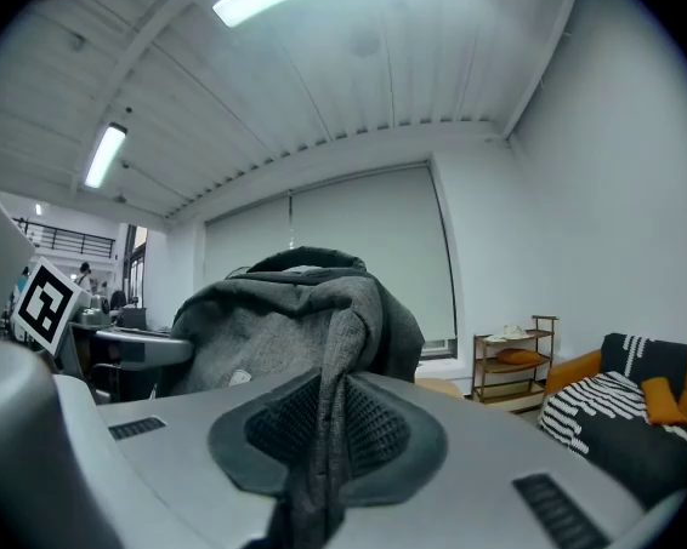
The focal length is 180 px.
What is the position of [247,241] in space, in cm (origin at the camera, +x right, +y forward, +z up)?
(-155.8, 273.3, 53.9)

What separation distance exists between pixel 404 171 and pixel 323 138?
1.189 m

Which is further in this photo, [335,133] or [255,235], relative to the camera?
[255,235]

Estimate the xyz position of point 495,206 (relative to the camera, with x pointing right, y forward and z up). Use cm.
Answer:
(179.4, 177.7, 79.5)

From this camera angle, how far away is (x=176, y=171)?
2069mm

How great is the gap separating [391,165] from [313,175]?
110.1cm

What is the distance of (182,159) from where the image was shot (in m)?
1.899

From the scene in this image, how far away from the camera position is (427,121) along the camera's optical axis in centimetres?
193.7

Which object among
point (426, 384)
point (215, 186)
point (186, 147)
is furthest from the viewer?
point (215, 186)

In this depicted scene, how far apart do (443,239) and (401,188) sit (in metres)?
0.864

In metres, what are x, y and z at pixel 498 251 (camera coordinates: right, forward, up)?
(1.712, 1.722, 0.257)

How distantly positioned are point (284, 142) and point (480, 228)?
2661 mm

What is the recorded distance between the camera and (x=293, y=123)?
1.836 metres

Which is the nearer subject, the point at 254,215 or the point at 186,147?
the point at 186,147

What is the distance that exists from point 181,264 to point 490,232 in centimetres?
490.0

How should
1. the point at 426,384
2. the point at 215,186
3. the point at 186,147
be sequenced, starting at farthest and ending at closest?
the point at 215,186 > the point at 186,147 > the point at 426,384

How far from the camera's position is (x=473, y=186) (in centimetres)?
185.9

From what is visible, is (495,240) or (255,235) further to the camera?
(255,235)

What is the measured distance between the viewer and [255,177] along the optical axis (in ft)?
8.087

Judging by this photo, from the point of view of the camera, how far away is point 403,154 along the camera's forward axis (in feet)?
7.104

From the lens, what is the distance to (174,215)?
3005 mm

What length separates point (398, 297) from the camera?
213.7 cm

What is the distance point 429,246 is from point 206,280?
3.620 metres
